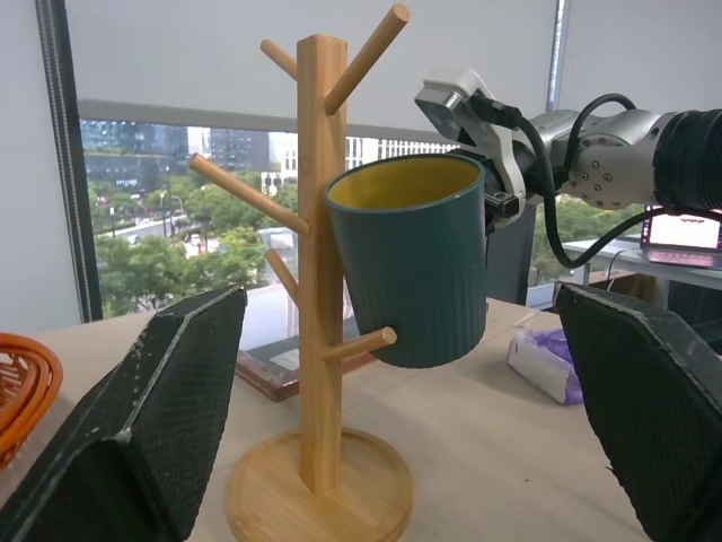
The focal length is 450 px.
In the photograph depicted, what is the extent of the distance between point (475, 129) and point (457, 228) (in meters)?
0.104

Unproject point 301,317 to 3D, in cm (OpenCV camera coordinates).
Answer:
(-3.5, 2.7, 26.1)

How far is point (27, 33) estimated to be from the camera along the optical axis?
23.60 inches

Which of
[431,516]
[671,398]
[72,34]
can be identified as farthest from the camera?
[72,34]

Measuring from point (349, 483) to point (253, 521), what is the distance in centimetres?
6.6

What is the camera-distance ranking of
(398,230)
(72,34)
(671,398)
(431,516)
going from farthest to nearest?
(72,34), (431,516), (398,230), (671,398)

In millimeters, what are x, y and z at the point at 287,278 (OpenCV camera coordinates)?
(-46, 4, 274)

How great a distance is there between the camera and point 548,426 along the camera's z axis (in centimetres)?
39.8

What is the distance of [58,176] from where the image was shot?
67.0 cm

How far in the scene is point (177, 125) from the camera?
84.3cm

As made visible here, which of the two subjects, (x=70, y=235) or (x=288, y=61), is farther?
(x=70, y=235)

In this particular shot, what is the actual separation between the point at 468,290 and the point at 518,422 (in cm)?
23.4

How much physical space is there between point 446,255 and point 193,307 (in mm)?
151

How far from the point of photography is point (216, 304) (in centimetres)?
8.4

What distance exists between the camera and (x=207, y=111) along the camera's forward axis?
32.30 inches

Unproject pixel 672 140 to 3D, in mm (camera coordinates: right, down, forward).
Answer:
(193, -82, 272)

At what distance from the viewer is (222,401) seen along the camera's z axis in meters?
0.086

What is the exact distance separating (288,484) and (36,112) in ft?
2.108

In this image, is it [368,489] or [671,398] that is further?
[368,489]

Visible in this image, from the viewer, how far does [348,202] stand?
249 mm

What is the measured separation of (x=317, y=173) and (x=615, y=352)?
0.621 feet

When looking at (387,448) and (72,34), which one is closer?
(387,448)

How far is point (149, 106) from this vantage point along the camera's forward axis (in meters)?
0.770
